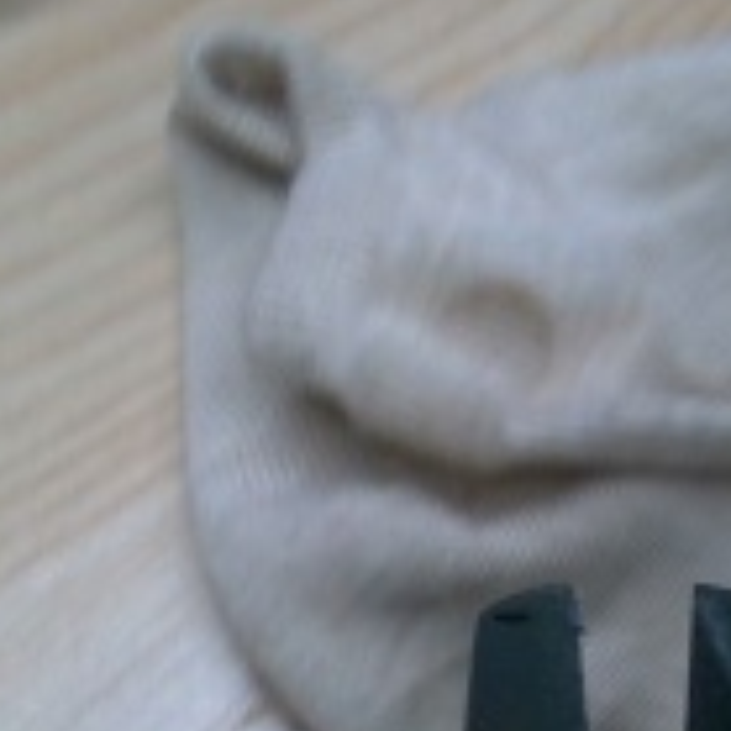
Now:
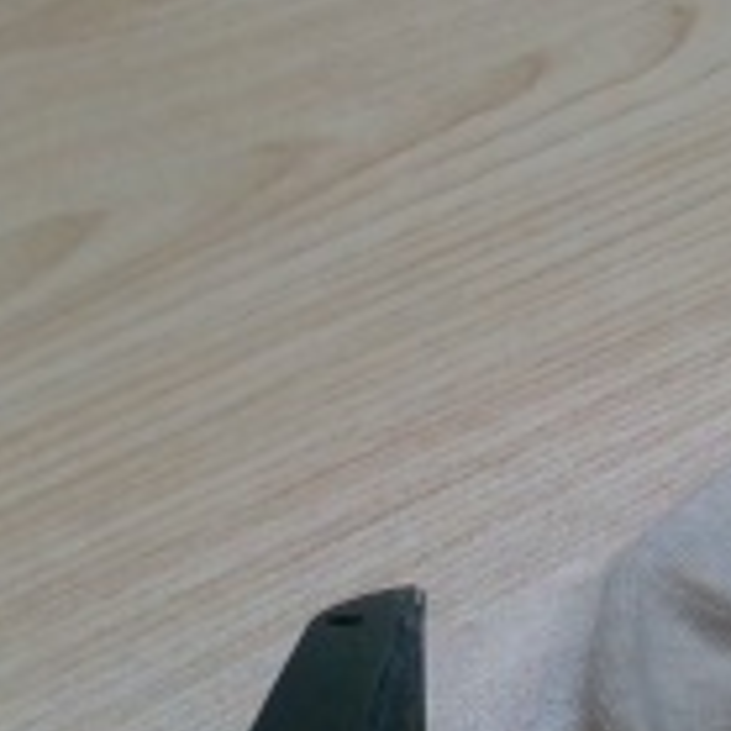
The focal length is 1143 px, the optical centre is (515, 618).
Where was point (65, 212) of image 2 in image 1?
out of view
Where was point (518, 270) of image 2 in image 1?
out of view
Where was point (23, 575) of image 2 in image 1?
out of view
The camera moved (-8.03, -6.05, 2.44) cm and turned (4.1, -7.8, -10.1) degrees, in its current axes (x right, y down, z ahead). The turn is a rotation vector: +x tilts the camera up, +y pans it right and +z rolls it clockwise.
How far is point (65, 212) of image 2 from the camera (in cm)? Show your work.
Match in image 1: out of view, so can't triangulate
Estimated depth ≈ 17.4 cm
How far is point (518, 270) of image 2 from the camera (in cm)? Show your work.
Match in image 1: out of view, so can't triangulate
Estimated depth ≈ 17.1 cm
